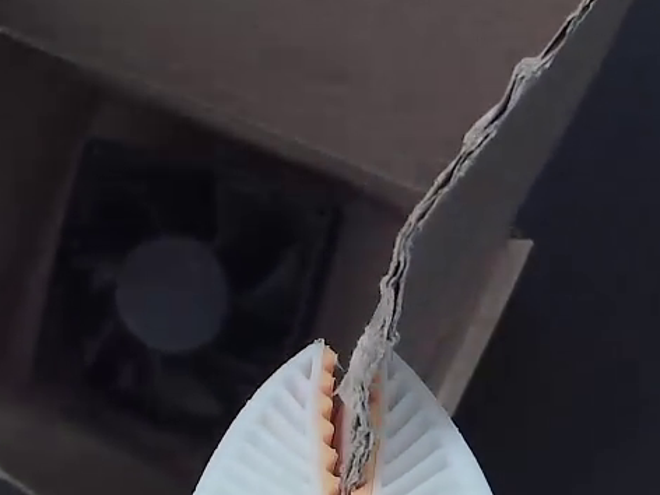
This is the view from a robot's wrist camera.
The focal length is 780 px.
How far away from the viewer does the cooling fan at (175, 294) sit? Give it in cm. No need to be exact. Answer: The cooling fan at (175, 294) sits about 26 cm away.
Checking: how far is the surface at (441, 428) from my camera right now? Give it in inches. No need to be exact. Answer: Estimated at 5 in.
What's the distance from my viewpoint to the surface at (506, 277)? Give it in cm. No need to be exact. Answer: It's 19 cm away.
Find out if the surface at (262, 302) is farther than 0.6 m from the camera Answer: nope
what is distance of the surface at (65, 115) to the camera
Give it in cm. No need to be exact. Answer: Looks like 27 cm.
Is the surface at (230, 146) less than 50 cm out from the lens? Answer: yep
